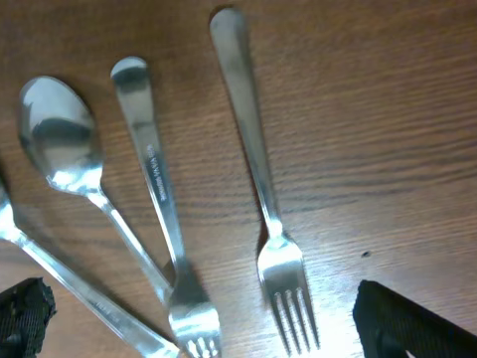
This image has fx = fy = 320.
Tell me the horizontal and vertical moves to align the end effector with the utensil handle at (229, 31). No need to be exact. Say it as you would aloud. two centimetres right, seven centimetres up
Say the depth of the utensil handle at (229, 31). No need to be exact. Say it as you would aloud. seventeen centimetres
